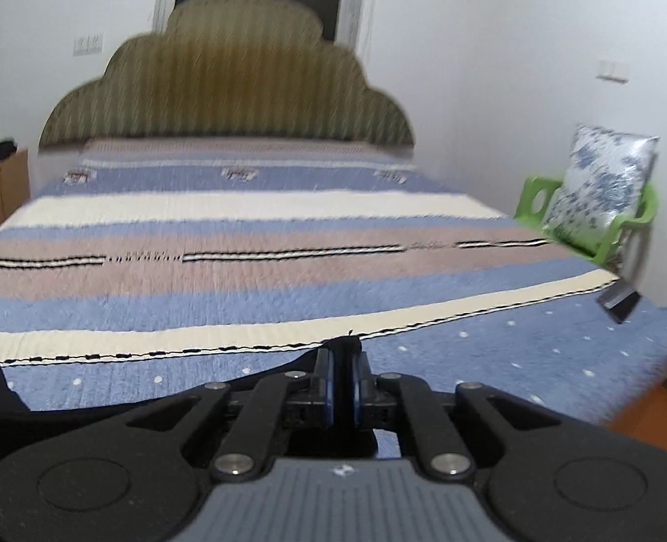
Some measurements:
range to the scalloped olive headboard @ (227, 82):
1.68 metres
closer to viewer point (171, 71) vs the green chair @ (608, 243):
the green chair @ (608, 243)
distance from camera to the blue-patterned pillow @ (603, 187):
1.12 metres
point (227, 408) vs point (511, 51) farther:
point (511, 51)
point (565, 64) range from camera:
1.36 metres
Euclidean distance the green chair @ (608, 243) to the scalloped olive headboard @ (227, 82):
1.85 metres
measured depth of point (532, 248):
0.81 metres
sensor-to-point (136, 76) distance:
1.50 metres
